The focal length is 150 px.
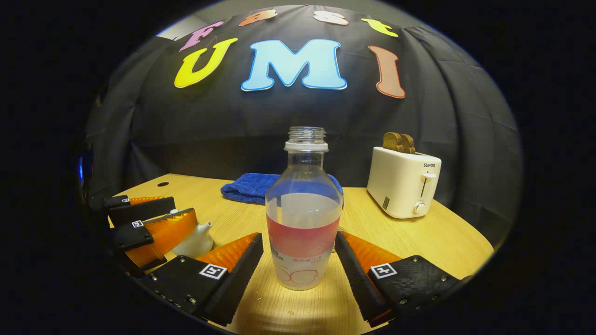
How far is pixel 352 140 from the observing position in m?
0.46

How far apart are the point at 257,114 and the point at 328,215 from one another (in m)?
0.45

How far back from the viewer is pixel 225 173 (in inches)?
20.42

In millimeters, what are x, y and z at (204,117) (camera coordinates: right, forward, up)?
(-356, 439, 233)

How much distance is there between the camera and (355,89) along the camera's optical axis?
0.40 meters

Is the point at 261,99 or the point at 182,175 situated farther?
the point at 182,175

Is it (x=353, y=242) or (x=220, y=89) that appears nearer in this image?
(x=353, y=242)

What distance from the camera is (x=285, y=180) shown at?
0.10 metres

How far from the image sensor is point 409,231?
0.22m

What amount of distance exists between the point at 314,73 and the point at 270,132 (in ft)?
0.92

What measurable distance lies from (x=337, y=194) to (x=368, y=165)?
43.6cm

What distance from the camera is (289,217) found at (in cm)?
9.4

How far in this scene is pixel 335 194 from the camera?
10.4 centimetres

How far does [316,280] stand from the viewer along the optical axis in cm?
12.1

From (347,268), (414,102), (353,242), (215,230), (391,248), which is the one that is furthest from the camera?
(414,102)

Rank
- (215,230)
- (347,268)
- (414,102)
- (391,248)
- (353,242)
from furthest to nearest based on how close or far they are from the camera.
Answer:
(414,102) > (215,230) > (391,248) > (353,242) > (347,268)

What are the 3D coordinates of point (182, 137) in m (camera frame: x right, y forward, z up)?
(-0.501, 0.471, 0.168)

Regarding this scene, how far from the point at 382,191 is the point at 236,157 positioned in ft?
1.56

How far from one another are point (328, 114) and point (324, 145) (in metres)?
0.38

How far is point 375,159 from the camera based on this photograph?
39.0cm

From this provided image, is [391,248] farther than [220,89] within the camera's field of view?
No

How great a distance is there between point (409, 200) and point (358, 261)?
0.25m

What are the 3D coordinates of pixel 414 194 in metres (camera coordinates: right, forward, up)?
(0.241, 0.237, -0.055)
